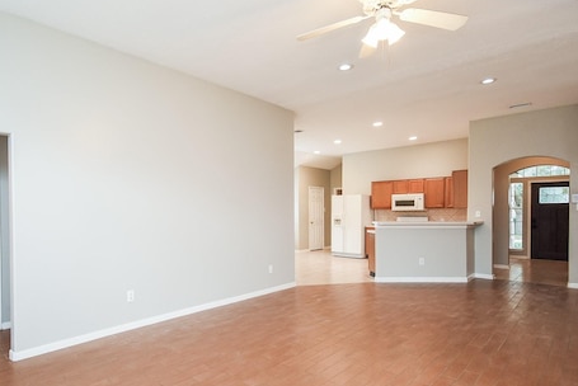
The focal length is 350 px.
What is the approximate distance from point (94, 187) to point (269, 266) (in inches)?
117

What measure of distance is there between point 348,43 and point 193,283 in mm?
3235

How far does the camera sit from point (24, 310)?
2788mm

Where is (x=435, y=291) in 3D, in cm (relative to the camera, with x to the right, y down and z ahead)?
(227, 159, 587)

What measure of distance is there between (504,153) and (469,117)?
0.88 metres

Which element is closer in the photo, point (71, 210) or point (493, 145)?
point (71, 210)

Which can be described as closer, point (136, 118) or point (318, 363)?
point (318, 363)

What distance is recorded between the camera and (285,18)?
3271 mm

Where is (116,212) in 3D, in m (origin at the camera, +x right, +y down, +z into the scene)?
(-1.83, 0.21, 3.52)

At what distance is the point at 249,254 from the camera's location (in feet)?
16.9

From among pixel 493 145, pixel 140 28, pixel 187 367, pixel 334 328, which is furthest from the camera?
pixel 493 145

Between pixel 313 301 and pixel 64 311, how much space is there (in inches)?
124

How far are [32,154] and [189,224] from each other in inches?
73.7

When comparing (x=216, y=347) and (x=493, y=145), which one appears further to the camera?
(x=493, y=145)

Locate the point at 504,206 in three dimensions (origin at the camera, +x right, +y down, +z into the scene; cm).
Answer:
(486, 36, 885)

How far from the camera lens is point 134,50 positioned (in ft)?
12.0

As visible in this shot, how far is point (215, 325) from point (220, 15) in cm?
311

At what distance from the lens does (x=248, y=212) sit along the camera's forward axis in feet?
17.0

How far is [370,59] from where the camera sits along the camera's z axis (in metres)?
4.30

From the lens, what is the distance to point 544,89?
563 cm

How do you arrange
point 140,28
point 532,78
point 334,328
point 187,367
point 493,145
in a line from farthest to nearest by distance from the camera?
point 493,145, point 532,78, point 334,328, point 140,28, point 187,367

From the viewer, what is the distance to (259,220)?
5.37 metres

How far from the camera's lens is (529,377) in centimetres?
282
